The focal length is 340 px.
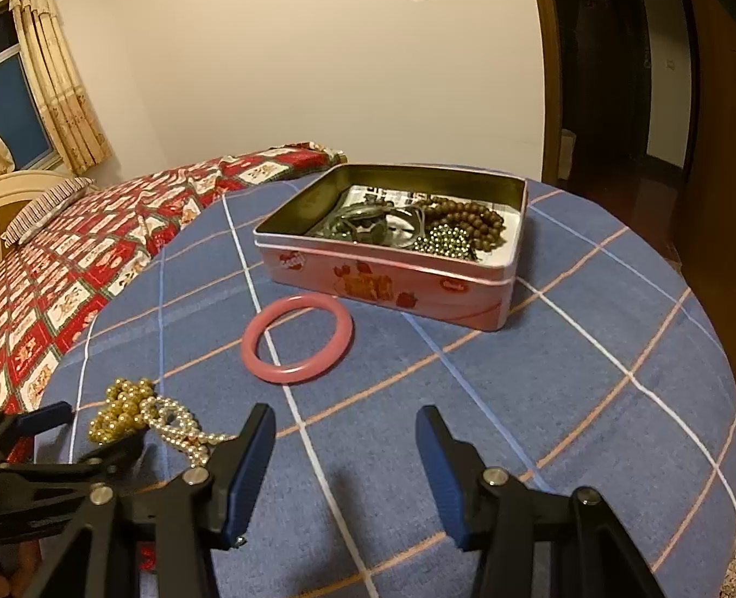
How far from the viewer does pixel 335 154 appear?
64.0 centimetres

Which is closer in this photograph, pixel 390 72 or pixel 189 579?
pixel 189 579

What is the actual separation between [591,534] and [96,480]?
0.199m

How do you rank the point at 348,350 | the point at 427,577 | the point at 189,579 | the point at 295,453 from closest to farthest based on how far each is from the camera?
the point at 189,579 < the point at 427,577 < the point at 295,453 < the point at 348,350

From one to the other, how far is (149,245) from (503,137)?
1.284m

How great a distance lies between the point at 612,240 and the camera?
9.38 inches

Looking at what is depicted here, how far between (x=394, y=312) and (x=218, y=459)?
0.536 feet

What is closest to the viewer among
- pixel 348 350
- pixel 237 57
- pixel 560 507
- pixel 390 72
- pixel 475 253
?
pixel 560 507

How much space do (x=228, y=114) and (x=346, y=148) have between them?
734 mm

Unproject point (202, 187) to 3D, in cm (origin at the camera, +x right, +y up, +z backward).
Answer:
(-28.1, 20.1, -50.6)

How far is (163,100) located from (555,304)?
2.365 meters

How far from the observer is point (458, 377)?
0.179 metres

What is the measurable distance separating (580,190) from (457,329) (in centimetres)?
195.2

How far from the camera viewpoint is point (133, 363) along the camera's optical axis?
22.1 centimetres

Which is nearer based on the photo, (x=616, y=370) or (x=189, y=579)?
(x=189, y=579)

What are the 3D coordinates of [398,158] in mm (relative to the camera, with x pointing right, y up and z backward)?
(146, 642, -1420)

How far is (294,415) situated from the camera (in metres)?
0.175

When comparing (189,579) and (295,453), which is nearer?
(189,579)

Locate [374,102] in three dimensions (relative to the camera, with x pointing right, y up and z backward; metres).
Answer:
(0.044, 0.851, -1.259)

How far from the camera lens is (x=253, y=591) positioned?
0.100 meters

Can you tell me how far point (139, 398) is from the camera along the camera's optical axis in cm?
18.4

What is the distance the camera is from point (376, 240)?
0.273m

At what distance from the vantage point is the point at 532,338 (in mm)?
189
